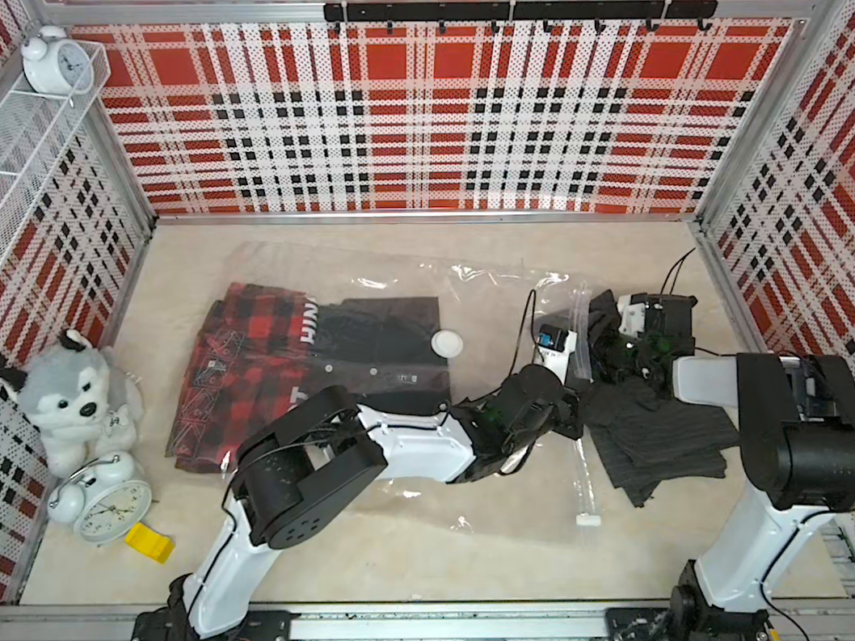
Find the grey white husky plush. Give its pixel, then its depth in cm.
(82, 406), 78.5 cm
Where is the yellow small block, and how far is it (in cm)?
(159, 547), 80.8 cm
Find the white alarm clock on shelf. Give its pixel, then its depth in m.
(52, 62), 0.810 m
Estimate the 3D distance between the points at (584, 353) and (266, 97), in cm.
70.4
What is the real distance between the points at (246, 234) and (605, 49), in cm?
76.7
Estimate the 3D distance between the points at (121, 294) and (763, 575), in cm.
112.2
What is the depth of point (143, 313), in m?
1.109
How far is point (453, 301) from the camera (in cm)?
109.2
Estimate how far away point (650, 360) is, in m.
0.804
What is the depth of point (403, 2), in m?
0.908
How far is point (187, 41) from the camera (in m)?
0.973
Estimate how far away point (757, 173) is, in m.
1.120
